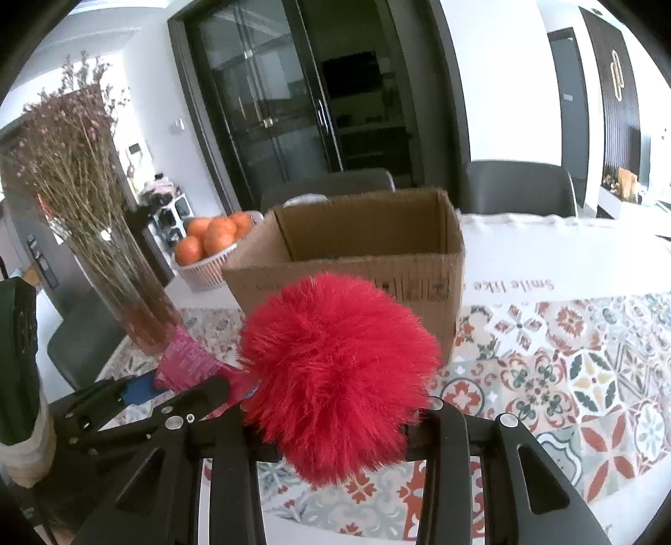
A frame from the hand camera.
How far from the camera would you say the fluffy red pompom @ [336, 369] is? Roughly 2.8 inches.
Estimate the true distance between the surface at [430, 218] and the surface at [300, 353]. Somewhere around 11.2 inches.
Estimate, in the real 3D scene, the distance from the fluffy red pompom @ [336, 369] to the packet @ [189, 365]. Just about 4.8 inches.
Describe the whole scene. A black gripper holds a fluffy red ball above a table with a patterned tile-style covering. An open cardboard box, a white basket of orange fruit and a tall vase of dried flowers stand on the table. Dark chairs and a dark-framed glass door are behind it.
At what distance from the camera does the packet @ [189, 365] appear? About 5.5 inches.
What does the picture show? A gripper holding a fluffy red ball in front of an open cardboard box on a dining table.
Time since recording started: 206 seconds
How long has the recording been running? 206 seconds
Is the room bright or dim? Bright
